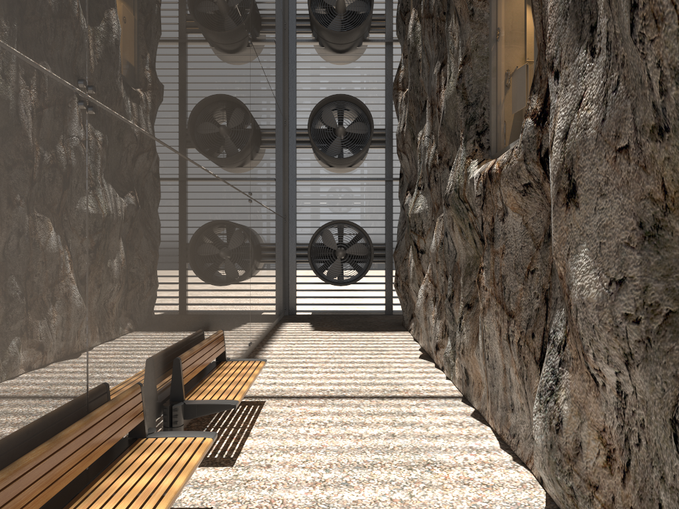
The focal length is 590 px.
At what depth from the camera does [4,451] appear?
8.24 feet

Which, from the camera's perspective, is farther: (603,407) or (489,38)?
(489,38)

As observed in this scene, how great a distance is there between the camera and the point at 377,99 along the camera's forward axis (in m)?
15.7

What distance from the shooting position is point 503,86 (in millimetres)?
5783

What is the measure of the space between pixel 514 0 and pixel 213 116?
11.2 feet

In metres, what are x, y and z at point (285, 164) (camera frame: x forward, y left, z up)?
(15.46, 1.42, 2.36)

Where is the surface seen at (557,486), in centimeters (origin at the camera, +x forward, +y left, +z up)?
(357, -132, -141)

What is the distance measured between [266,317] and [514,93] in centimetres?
714

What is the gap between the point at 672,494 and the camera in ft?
8.85

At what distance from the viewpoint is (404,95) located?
1249 centimetres

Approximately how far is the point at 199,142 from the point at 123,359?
2793 mm

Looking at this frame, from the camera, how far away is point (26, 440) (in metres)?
2.68

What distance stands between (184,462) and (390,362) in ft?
18.8

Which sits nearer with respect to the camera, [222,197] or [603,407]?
[603,407]

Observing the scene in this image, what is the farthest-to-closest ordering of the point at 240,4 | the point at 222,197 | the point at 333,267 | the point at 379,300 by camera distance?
the point at 379,300 > the point at 333,267 > the point at 240,4 > the point at 222,197

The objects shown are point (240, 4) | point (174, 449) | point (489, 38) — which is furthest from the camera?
point (240, 4)

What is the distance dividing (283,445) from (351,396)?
181 centimetres

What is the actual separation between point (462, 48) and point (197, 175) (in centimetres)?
313

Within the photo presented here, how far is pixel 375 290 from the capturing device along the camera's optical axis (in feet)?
50.9

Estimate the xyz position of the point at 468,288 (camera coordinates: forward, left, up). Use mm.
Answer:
(6537, -1434, -380)

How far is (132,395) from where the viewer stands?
12.0ft

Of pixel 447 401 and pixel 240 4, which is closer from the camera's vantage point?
pixel 447 401

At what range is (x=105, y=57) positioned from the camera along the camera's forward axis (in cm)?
358
